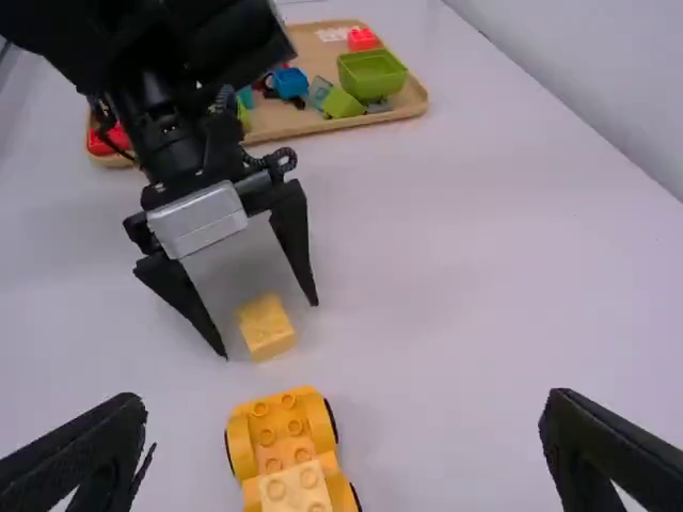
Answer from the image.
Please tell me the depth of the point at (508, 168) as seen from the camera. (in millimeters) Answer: approximately 426 mm
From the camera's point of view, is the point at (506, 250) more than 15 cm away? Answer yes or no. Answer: yes
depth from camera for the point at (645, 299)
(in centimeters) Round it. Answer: approximately 32 cm
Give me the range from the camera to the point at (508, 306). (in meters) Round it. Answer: approximately 0.32 m
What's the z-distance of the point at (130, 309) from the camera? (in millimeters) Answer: approximately 310 mm
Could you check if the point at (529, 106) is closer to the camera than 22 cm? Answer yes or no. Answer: no
